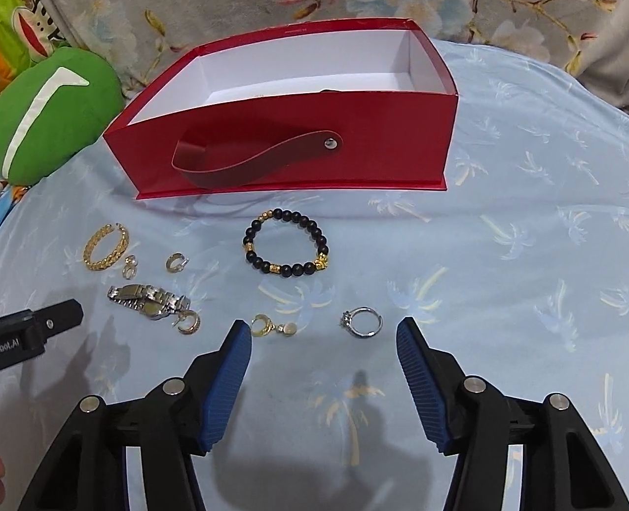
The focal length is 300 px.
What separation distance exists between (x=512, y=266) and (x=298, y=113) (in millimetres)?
194

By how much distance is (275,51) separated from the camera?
0.370m

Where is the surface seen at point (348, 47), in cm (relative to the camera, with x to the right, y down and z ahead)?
(4.4, -29.0, 35.5)

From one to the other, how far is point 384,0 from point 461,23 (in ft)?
0.481

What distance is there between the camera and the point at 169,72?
32.6cm

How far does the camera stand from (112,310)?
0.697 feet

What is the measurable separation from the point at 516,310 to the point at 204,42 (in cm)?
62.4

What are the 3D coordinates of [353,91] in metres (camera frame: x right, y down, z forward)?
(0.026, -0.112, 0.187)

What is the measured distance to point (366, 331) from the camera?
0.590 feet

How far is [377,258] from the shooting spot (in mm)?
212

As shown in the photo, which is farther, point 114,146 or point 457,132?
point 457,132

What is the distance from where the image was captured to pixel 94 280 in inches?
9.30

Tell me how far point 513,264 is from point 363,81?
1.049 ft

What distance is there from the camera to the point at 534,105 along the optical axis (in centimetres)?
31.9

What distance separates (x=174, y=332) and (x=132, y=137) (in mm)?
185

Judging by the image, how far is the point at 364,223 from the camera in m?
0.233

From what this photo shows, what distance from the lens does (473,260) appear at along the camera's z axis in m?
0.200

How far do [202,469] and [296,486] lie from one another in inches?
2.17

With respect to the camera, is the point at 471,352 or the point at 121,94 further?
the point at 121,94

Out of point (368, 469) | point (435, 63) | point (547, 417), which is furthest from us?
point (435, 63)

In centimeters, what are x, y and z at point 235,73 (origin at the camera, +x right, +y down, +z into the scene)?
(-12.5, -28.1, 40.3)

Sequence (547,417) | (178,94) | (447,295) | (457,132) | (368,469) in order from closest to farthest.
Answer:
(547,417) → (368,469) → (447,295) → (457,132) → (178,94)
